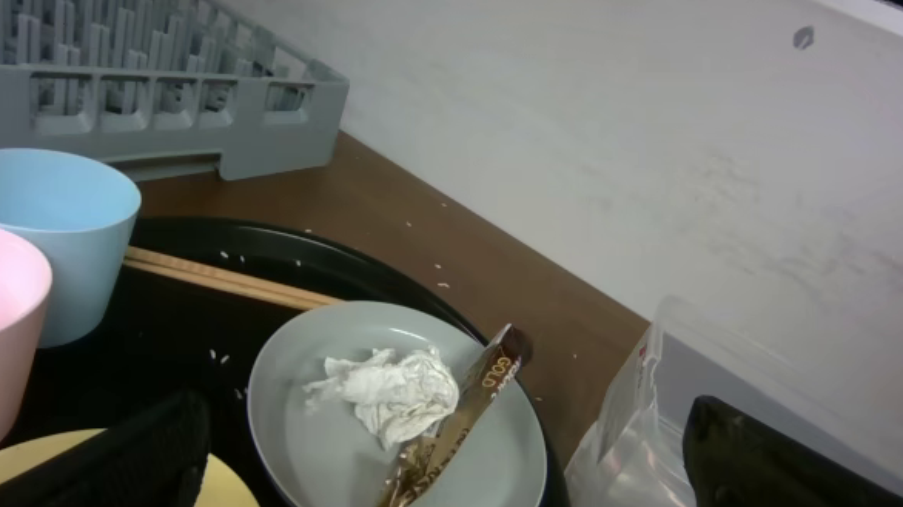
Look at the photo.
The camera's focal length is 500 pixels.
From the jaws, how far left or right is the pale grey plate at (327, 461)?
The side-to-side move that centers the gripper on the pale grey plate is 0.065 meters left.
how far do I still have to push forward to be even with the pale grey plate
Along the tool axis, the pale grey plate sits beyond the tool tip by 0.126 meters.
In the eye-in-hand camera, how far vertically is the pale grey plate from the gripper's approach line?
Looking through the wrist camera, the vertical separation between the gripper's forward line and the pale grey plate is 0.156 meters down.
